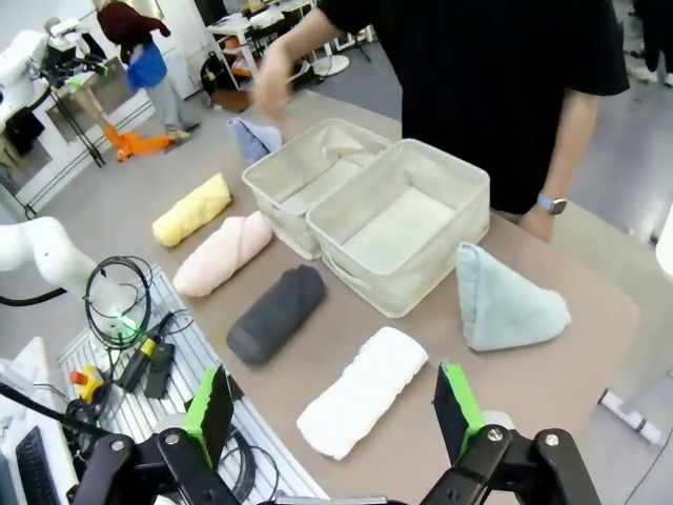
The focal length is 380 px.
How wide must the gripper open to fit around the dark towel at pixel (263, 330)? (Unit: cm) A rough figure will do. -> ~9 cm
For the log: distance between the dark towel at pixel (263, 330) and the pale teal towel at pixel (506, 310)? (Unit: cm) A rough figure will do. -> ~39 cm
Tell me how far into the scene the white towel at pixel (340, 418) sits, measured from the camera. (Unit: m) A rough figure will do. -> ~0.51 m
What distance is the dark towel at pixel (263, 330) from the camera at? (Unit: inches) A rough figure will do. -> ~25 in
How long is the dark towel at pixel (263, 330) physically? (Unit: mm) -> ~206 mm
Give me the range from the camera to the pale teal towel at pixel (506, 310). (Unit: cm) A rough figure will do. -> ~51 cm
